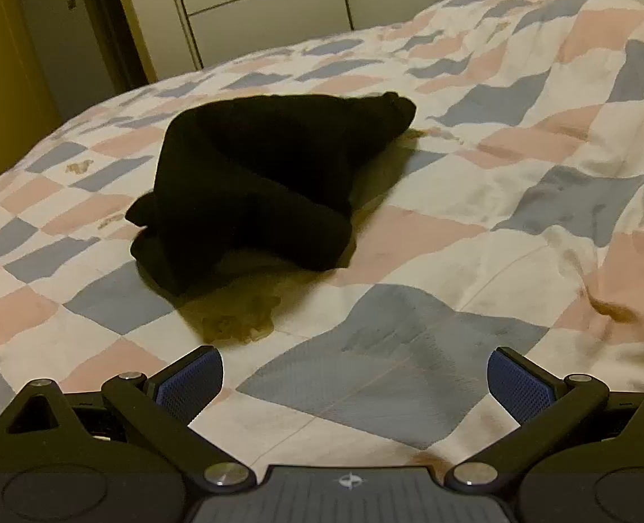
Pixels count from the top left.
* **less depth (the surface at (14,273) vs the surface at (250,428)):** the surface at (250,428)
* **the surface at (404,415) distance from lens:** 24.6 centimeters
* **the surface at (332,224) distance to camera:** 36.7 centimeters
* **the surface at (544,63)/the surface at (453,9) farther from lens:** the surface at (453,9)
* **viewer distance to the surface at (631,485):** 4.3 centimeters
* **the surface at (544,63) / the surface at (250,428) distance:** 63.2 centimeters
